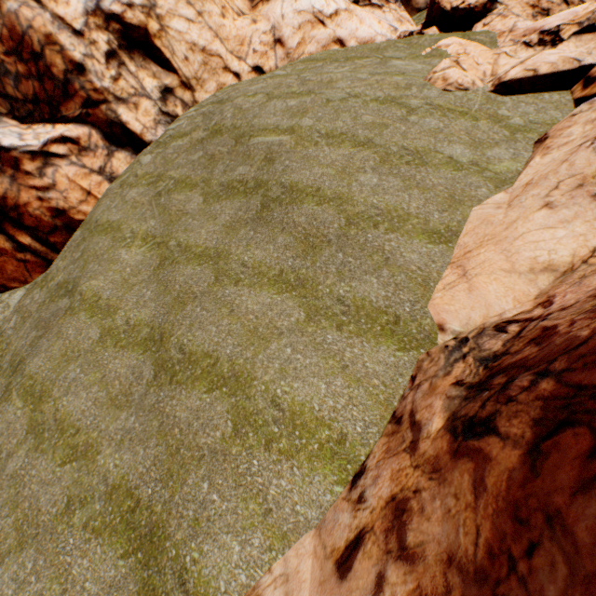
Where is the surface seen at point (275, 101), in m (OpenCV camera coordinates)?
(-1.06, -9.09, 13.82)

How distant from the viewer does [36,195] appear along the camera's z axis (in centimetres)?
1669

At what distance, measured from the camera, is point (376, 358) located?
6672 millimetres

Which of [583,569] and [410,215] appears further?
[410,215]

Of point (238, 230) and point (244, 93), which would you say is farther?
point (244, 93)

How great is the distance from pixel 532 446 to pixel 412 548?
1697 millimetres

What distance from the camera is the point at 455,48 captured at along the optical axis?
48.2ft

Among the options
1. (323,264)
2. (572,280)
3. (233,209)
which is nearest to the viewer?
(572,280)

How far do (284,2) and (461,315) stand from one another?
81.3ft

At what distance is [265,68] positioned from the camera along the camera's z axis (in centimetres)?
2019

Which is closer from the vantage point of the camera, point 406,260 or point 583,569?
point 583,569

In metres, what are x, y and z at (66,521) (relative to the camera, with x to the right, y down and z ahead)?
(-4.88, 4.72, 6.28)

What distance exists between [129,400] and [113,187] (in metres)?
12.6

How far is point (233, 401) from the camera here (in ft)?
20.8

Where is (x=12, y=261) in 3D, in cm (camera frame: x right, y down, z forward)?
(-1823, -235, 1903)

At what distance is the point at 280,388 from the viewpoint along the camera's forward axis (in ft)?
20.6

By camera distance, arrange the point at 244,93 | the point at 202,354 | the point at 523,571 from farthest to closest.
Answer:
the point at 244,93 → the point at 202,354 → the point at 523,571

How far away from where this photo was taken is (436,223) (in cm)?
829

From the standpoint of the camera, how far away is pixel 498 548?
8.20 feet

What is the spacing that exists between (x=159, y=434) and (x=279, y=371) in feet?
9.84

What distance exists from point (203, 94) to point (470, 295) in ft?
65.3

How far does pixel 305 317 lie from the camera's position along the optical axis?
7465 millimetres

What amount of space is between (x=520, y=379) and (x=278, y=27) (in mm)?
25664
